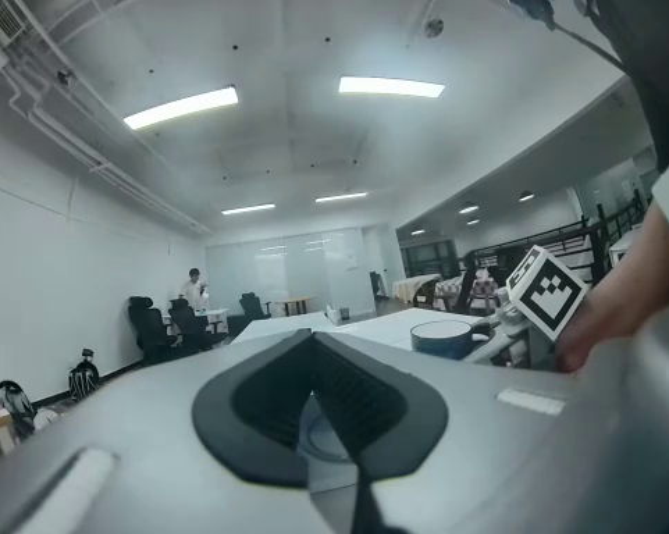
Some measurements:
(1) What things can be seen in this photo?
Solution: There are black gripper fingers, a mug, a cube with a black-and-white marker, office chairs, tables, ceiling lights, a person in the background and part of another person's arm.
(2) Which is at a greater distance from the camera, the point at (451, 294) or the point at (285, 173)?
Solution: point at (285, 173)
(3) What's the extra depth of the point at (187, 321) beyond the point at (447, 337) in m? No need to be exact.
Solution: 2.7
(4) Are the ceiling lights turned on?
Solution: Yes, the ceiling lights are on.
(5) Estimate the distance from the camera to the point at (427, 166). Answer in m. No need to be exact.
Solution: 4.2
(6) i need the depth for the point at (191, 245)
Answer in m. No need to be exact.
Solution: 4.9
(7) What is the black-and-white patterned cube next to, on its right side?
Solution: A person's arm
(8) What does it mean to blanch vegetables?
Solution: Boil briefly, then cool in ice water
